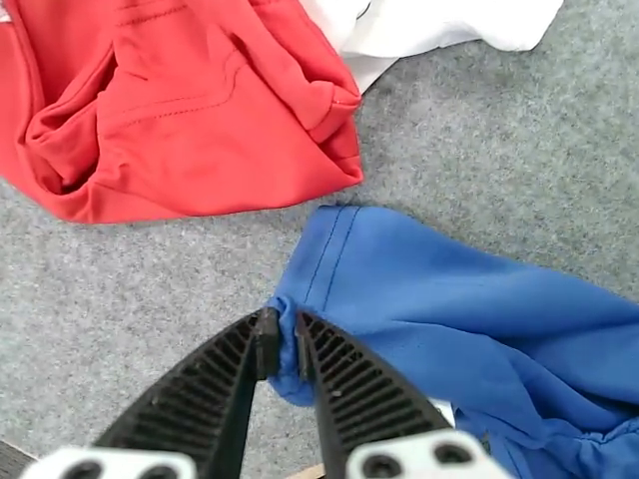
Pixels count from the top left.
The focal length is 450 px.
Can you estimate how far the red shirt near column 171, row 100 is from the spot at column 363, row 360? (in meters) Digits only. 0.160
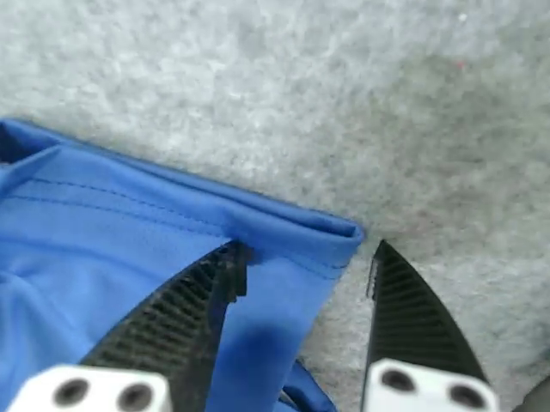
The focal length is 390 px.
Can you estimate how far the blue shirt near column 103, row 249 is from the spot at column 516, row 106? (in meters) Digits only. 0.119
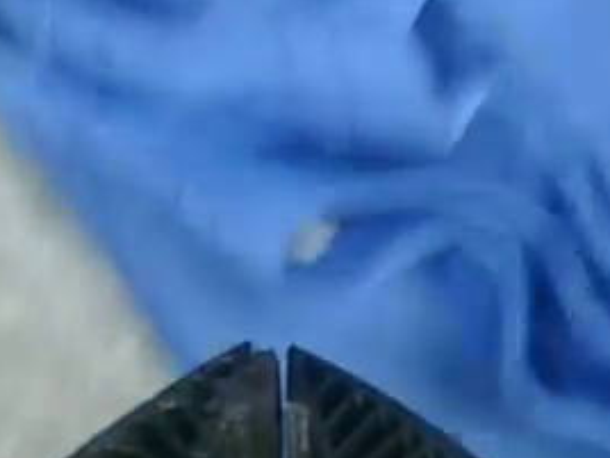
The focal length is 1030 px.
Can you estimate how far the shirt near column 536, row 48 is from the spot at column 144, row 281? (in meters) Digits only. 0.070
